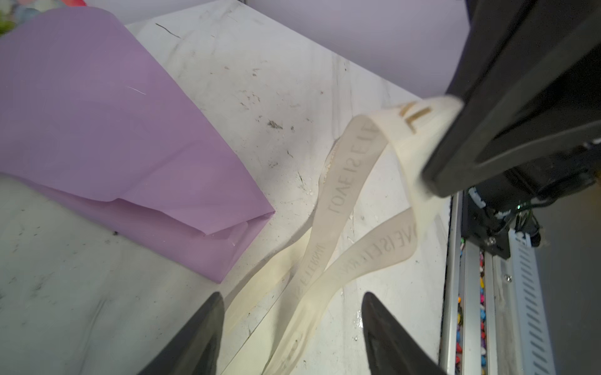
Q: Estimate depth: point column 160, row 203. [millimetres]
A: 191
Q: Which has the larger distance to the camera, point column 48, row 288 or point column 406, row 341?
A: point column 48, row 288
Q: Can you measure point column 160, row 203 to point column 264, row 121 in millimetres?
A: 227
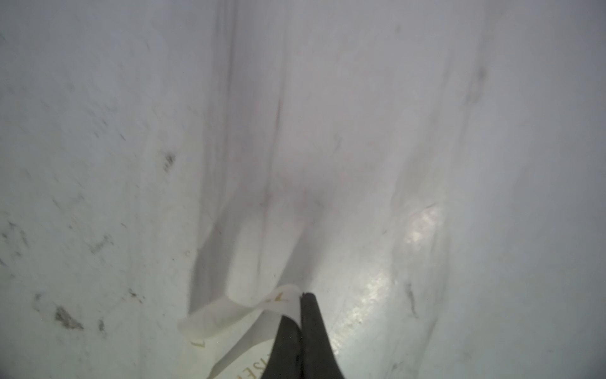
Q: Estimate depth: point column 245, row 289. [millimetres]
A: 138
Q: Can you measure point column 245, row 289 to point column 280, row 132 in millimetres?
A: 97
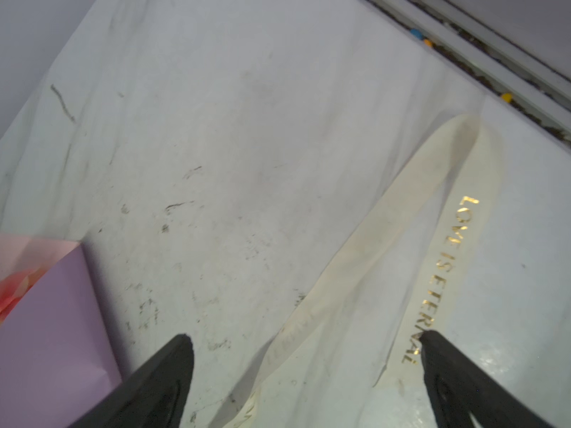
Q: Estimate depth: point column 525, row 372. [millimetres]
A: 139
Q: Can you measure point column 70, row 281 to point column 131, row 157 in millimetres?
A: 126
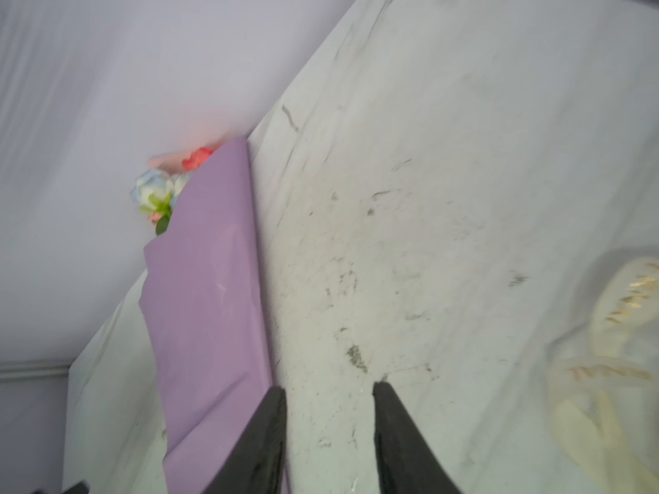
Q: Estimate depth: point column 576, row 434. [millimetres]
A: 182
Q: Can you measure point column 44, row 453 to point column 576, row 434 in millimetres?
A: 960
